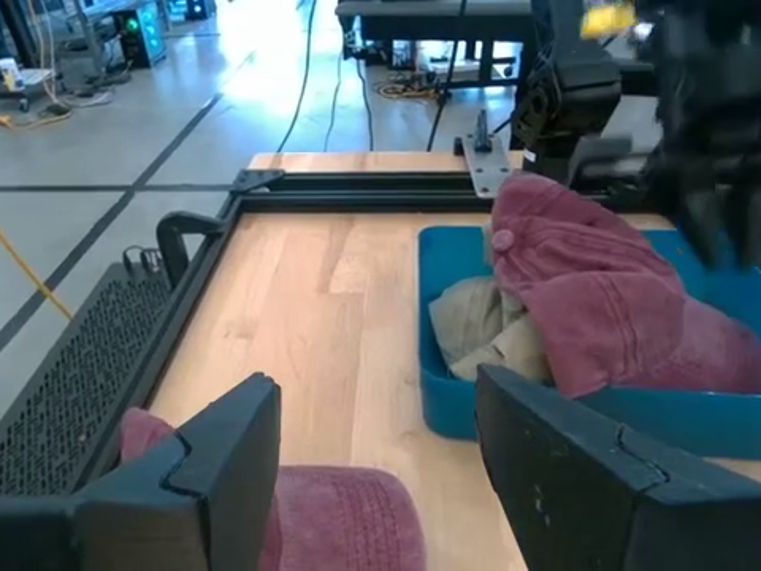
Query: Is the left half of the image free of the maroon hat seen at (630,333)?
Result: Yes.
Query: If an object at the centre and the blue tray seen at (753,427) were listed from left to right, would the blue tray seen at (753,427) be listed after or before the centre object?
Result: After.
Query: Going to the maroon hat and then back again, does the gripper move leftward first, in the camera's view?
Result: No.
